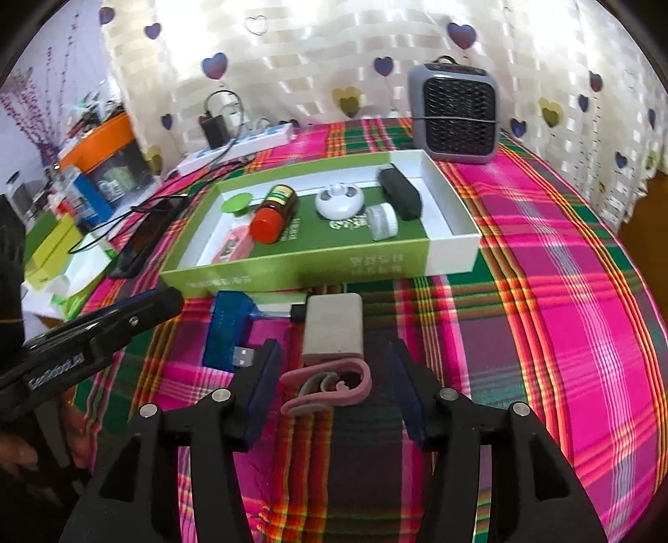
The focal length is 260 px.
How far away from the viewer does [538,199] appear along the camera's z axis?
21.4 centimetres

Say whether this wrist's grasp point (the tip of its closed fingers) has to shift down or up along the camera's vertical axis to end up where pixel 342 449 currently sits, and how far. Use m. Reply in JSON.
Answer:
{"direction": "down", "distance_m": 0.049}

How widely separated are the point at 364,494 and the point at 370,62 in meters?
0.601

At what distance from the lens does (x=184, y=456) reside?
111 mm

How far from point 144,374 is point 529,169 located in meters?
0.503

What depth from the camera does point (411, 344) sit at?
14.3cm

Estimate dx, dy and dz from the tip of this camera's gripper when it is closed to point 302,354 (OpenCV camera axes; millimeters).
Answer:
(-17, 3, 2)

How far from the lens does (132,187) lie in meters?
0.444

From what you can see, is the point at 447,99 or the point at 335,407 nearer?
the point at 335,407

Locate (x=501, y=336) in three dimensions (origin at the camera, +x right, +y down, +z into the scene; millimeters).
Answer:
(105, 35, 132)

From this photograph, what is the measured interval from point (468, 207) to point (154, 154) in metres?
0.612

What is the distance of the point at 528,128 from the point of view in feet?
1.213

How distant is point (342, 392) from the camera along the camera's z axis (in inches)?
4.62

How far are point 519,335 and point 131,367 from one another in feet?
0.959

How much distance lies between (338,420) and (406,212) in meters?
0.166

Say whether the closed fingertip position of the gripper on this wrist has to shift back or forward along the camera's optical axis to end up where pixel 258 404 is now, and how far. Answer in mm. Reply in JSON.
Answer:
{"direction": "back", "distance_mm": 52}

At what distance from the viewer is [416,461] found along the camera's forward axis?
0.323 ft

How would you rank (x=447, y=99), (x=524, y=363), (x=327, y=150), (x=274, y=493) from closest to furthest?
(x=274, y=493)
(x=524, y=363)
(x=447, y=99)
(x=327, y=150)

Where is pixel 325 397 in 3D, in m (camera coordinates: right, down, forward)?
(-0.003, 0.057, 0.116)

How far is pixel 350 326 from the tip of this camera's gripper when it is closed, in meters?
0.016

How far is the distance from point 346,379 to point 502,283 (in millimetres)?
128

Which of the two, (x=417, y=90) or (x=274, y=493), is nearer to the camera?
(x=274, y=493)

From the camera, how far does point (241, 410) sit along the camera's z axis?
70mm

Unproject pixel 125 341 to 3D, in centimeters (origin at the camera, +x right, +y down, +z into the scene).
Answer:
(-10.7, 3.2, 9.8)

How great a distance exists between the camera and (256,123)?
0.429 meters

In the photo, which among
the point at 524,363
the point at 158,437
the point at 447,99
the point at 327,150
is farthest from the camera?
the point at 327,150
